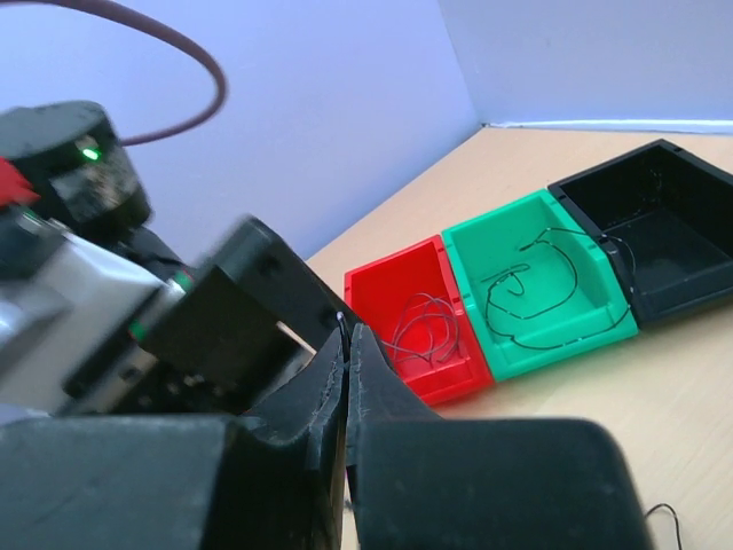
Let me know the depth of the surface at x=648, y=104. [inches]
About 24.6 in.
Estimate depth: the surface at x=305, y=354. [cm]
About 21.9 cm.
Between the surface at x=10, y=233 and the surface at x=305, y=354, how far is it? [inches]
About 5.0 in.
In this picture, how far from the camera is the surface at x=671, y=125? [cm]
About 60.3 cm.
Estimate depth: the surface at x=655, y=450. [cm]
About 30.7 cm.
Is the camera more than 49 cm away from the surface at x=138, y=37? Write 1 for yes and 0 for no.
1
